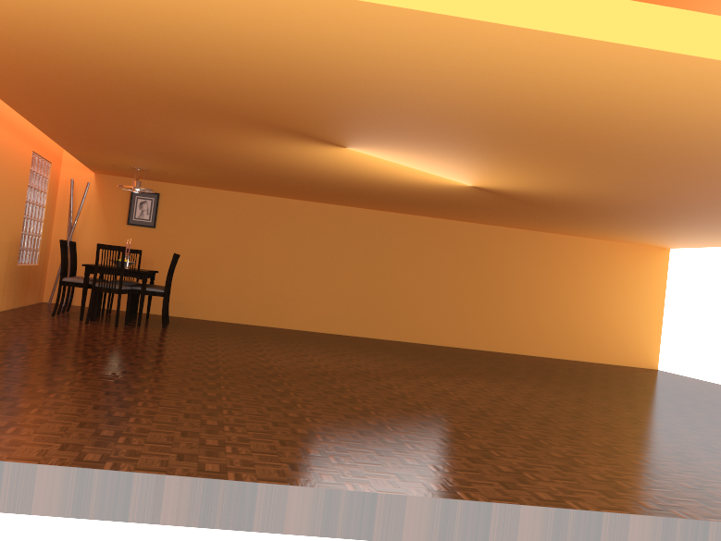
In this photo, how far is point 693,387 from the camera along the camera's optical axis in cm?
931

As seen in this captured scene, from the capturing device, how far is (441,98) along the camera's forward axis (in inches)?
166

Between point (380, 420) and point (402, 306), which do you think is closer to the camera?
point (380, 420)

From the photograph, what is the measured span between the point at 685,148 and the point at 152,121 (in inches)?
142

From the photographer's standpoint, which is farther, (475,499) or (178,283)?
(178,283)

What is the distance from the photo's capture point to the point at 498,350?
1136cm

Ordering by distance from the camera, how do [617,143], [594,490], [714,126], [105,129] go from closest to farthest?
1. [594,490]
2. [714,126]
3. [617,143]
4. [105,129]

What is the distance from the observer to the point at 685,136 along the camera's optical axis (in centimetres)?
449

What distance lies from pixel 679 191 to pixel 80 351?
4.67 m

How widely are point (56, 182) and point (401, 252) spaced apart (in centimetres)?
456

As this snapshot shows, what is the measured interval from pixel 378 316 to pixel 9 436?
819 centimetres

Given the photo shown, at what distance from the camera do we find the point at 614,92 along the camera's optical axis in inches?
148

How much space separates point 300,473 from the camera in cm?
303

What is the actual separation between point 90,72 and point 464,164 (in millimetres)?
2925

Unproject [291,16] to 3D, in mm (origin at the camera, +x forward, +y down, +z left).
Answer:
(3135, -984, 268)

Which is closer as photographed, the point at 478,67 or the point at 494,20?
the point at 494,20

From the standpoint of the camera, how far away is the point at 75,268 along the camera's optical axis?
9.20 meters

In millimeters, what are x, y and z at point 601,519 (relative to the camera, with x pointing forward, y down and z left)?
(3051, 902, -871)

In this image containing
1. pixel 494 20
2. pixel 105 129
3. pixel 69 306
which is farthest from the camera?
pixel 69 306

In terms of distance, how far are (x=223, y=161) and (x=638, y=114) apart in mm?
4513

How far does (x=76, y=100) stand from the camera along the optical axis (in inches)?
213

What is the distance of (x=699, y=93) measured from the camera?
362cm

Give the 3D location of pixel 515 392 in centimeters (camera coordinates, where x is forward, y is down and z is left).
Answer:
(662, 97, -122)
